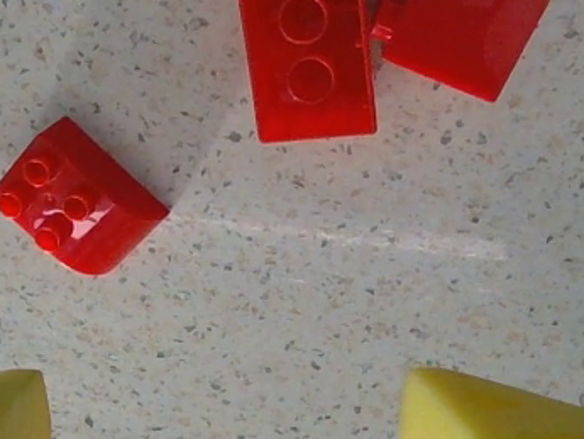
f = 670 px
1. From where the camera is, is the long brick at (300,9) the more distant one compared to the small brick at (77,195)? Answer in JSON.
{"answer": false}
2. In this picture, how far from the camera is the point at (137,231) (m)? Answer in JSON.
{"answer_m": 0.211}
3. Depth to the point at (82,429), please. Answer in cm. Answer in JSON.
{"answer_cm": 26.8}
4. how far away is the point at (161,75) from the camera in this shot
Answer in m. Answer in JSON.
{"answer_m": 0.200}
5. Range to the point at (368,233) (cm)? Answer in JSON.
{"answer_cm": 21.5}
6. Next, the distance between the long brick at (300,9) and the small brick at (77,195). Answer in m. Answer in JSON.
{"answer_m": 0.087}
